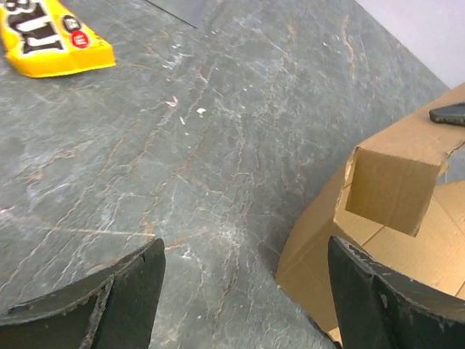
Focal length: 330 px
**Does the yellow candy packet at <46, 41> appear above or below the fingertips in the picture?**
above

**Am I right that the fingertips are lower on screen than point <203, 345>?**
no

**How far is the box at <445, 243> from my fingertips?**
around 10.5 inches

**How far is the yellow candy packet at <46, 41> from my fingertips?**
around 7.6 inches

